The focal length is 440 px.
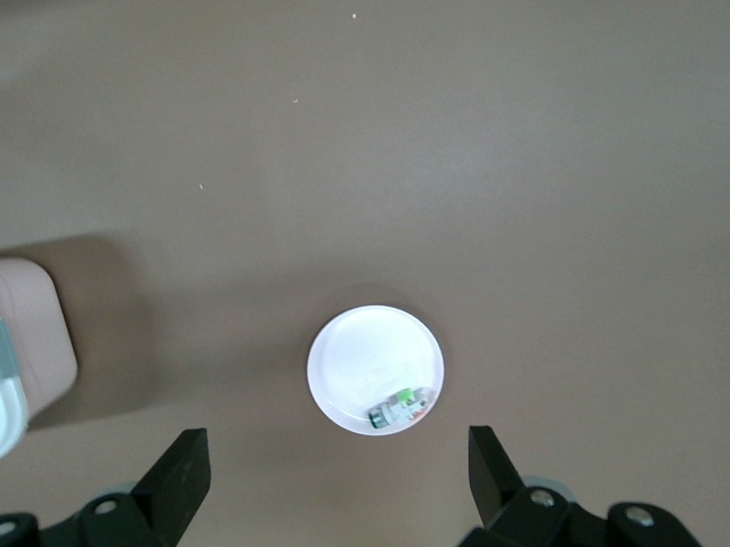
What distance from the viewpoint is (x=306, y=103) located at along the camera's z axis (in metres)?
0.567

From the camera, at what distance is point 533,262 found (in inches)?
23.41

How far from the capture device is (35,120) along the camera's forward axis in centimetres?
57.1

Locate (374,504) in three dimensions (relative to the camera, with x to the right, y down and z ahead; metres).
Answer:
(0.011, 0.337, 0.645)

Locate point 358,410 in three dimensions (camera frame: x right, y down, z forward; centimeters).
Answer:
(-1.2, 19.0, 61.7)

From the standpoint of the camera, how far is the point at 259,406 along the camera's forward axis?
0.625 metres

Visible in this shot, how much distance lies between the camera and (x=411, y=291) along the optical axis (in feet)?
1.971

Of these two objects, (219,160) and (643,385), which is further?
(643,385)

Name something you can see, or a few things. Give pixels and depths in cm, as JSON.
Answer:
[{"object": "pink plate", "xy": [355, 360], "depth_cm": 60.9}]

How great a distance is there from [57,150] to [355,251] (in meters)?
0.414

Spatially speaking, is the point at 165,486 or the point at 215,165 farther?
the point at 215,165

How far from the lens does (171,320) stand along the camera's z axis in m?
0.608

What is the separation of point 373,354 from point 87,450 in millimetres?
441

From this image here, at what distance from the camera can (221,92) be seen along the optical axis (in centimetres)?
56.5

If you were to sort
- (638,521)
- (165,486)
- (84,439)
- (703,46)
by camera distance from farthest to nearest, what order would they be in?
(84,439), (703,46), (165,486), (638,521)

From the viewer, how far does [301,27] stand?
554 millimetres

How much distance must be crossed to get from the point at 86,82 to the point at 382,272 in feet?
1.499

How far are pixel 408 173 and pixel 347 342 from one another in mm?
241
